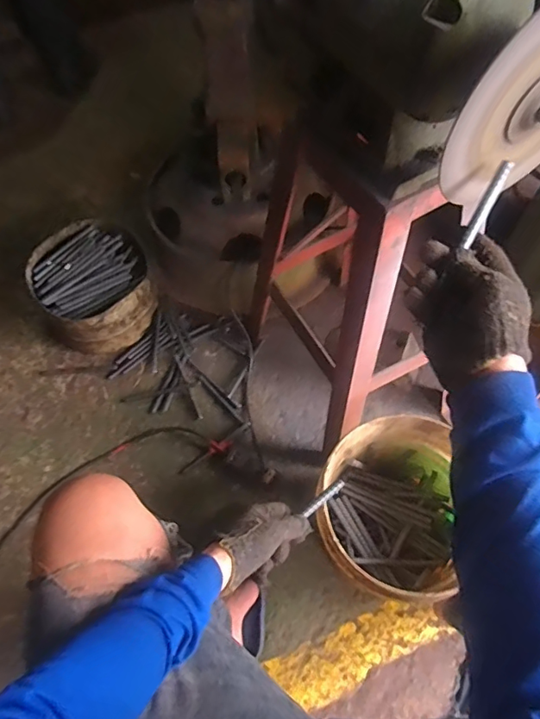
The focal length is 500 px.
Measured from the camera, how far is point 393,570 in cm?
91.3

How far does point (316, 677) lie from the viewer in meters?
0.962

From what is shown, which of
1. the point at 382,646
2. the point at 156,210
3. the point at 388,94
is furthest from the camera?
the point at 156,210

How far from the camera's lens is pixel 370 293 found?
719mm

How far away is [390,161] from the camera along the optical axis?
0.613 metres

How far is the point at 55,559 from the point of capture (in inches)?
21.77

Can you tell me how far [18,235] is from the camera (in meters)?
1.619

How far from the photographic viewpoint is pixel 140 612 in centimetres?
50.1

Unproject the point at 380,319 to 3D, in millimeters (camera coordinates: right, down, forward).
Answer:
(173, -63, 785)

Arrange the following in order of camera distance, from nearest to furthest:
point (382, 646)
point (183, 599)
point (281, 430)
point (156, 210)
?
1. point (183, 599)
2. point (382, 646)
3. point (281, 430)
4. point (156, 210)

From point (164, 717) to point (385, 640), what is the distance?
2.105 ft

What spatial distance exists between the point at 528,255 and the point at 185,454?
34.08 inches

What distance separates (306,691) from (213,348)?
0.764 m

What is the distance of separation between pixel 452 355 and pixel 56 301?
1016 mm

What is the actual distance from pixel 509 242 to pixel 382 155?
62.7cm

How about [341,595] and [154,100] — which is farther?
[154,100]

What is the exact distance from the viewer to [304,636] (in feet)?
3.227

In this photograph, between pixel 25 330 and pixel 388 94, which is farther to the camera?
pixel 25 330

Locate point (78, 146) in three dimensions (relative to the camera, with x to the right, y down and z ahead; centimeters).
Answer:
(-63.4, -70.2, 166.2)

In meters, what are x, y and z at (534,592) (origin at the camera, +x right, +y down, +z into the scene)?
(0.170, 0.150, 0.324)

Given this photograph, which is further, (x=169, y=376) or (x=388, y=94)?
(x=169, y=376)

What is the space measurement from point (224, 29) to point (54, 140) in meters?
0.869

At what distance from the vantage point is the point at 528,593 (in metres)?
0.326
